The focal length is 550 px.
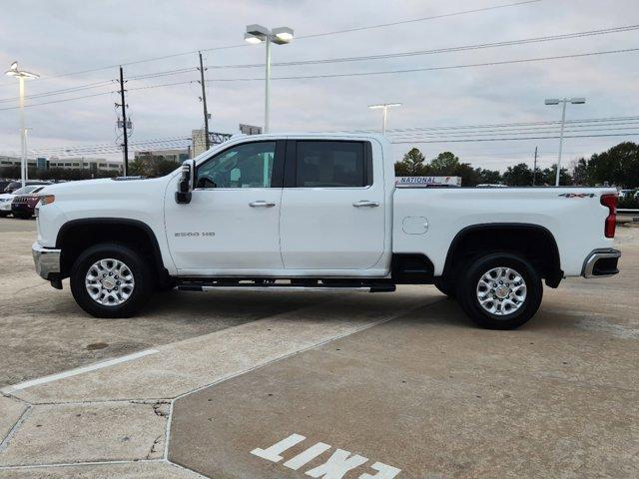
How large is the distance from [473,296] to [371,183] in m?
1.60

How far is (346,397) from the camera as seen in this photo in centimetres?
389

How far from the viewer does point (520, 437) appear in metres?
3.31

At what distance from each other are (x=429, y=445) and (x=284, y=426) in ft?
2.94

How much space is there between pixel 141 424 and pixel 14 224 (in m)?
20.0

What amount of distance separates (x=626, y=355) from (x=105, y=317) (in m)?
5.26

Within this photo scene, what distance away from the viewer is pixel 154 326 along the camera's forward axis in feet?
19.0

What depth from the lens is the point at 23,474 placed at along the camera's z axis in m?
2.86

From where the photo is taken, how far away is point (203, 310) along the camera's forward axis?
6574 millimetres

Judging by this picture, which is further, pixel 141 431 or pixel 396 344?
pixel 396 344

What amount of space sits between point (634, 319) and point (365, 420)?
4.41 metres

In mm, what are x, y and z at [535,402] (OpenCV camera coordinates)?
(1512, 1142, 3836)

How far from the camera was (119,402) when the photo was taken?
3.76m

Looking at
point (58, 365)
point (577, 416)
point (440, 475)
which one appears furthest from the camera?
point (58, 365)

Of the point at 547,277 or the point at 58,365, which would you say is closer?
the point at 58,365

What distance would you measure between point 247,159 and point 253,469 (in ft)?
12.3

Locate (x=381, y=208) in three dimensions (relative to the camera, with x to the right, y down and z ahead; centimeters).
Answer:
(65, -33, 575)

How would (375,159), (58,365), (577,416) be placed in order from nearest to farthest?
(577,416)
(58,365)
(375,159)

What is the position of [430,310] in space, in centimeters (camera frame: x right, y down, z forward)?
(138, 88, 677)

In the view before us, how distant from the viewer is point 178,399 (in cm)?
383

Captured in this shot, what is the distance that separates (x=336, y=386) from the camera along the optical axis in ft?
13.4

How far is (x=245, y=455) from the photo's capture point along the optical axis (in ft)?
10.1

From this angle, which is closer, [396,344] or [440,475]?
[440,475]
